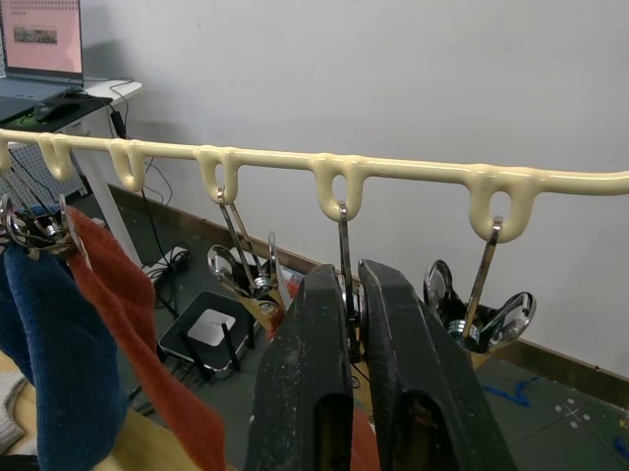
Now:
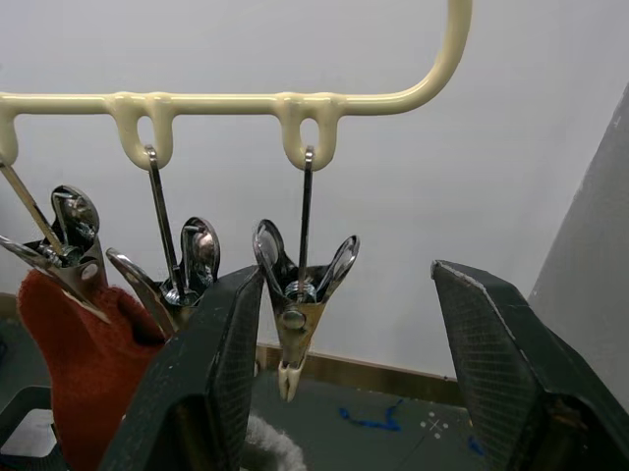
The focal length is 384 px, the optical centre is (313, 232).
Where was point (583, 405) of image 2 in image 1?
on the gripper
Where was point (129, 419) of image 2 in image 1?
on the gripper
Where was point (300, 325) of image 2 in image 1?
moved
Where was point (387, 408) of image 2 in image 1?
[519, 382]
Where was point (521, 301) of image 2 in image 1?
on the gripper
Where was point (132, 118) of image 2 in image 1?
moved
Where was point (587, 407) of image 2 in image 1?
on the gripper
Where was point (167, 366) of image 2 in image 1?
on the gripper
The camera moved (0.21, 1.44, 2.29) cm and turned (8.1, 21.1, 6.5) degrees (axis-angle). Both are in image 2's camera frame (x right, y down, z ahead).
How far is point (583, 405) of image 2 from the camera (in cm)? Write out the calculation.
Same point in image 1: it moves with the camera, so can't triangulate
Depth ~ 5.9 cm
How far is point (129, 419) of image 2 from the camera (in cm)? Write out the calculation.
Same point in image 1: it moves with the camera, so can't triangulate
Depth ~ 5.8 cm
